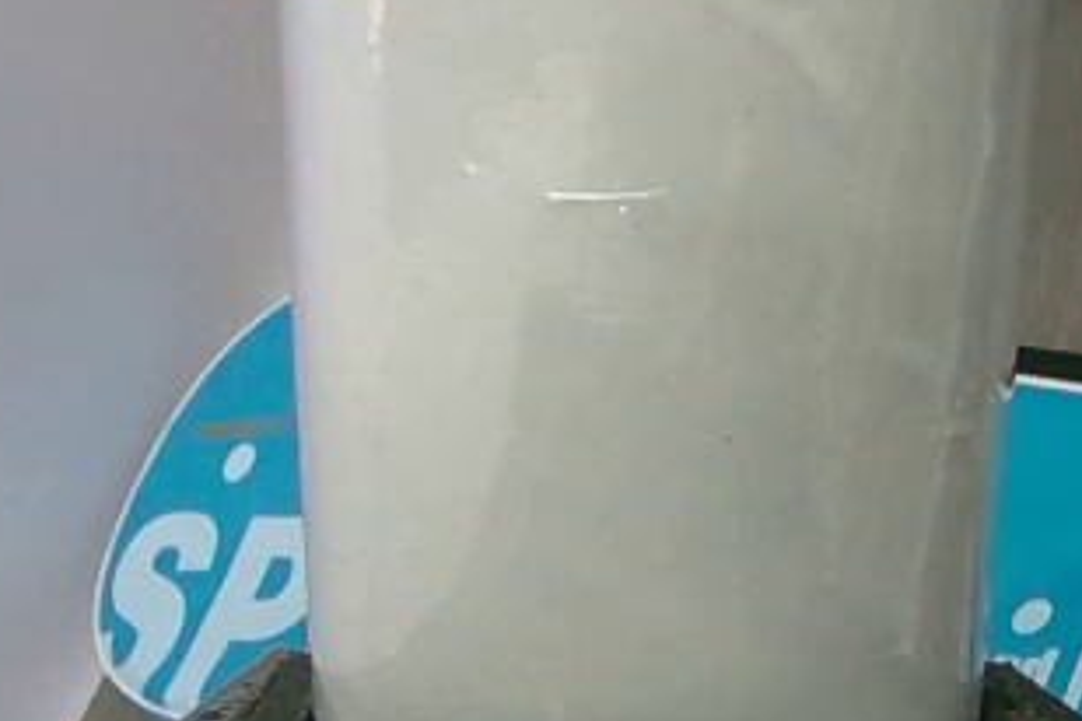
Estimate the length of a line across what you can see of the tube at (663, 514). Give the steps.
Actual size ≈ 5.4 cm
Opposite edges: (313, 514), (985, 514)
Size in pixels = 985 - 313 = 672 px
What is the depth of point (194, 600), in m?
0.642
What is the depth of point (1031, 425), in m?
0.408
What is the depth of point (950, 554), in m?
0.110
